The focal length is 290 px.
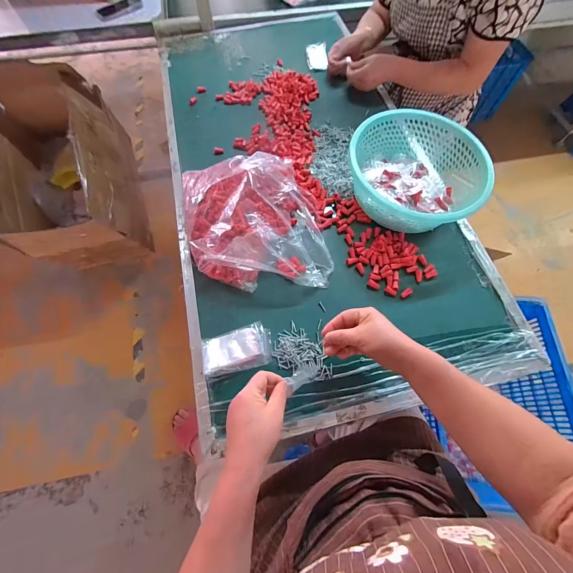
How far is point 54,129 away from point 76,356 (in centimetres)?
103.9

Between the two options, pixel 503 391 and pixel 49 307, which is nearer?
pixel 503 391

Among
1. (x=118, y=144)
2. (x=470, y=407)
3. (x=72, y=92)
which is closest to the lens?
(x=470, y=407)

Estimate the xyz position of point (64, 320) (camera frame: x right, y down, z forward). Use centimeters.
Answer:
(-103.0, 15.6, 136.3)

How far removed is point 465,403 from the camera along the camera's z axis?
35.0 cm

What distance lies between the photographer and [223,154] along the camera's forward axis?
74.2 cm

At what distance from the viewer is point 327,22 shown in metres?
0.976

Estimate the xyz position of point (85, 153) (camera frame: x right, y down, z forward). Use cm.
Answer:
(-71.9, -47.6, 105.5)

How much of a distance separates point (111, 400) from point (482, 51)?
5.890ft

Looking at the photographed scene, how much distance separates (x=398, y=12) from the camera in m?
0.827

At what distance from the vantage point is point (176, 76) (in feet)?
2.817

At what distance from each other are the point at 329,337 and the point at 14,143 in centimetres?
159.9

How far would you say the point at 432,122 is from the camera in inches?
24.63

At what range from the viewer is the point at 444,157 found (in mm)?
650

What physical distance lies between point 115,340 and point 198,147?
112.2 cm

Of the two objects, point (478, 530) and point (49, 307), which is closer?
point (478, 530)

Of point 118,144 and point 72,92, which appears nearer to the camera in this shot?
point 72,92

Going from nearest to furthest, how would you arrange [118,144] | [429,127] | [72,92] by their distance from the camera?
[429,127]
[72,92]
[118,144]

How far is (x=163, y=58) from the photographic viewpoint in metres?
0.909

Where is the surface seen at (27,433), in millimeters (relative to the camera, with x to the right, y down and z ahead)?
(-1048, 593, 1189)

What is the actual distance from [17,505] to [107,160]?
1.332 metres

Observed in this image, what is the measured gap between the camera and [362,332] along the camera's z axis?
42.5 cm

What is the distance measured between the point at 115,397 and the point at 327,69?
1.544 meters
